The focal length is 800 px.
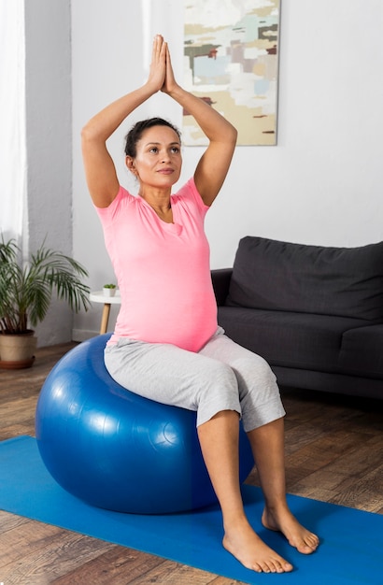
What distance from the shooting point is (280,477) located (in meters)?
2.17

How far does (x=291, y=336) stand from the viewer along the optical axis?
354 centimetres

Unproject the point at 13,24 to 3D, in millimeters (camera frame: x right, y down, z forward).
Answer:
(-1073, -1614, 4805)

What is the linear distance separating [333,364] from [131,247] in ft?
4.62

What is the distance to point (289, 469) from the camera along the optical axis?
2826mm

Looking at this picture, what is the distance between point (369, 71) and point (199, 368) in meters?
2.51

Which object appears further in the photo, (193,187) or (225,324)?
(225,324)

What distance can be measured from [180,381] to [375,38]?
2617mm

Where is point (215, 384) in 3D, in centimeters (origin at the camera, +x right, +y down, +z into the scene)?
(6, 24, 210)

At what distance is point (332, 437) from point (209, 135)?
1401 millimetres

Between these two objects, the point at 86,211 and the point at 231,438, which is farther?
the point at 86,211

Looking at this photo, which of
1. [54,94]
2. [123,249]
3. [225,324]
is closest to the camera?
[123,249]

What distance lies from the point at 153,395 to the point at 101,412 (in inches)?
6.3

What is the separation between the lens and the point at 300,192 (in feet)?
14.3

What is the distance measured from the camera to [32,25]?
15.9 feet

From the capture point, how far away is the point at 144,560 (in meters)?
2.06

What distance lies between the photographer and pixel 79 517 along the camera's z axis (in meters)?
2.34

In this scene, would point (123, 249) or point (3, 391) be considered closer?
point (123, 249)

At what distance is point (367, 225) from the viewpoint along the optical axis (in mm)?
4168

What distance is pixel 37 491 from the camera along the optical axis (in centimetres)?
254

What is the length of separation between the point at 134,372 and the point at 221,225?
2.50 meters

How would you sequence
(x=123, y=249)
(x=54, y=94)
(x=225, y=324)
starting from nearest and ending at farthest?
1. (x=123, y=249)
2. (x=225, y=324)
3. (x=54, y=94)

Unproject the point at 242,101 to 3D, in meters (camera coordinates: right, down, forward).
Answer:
(0.29, -1.07, 4.46)
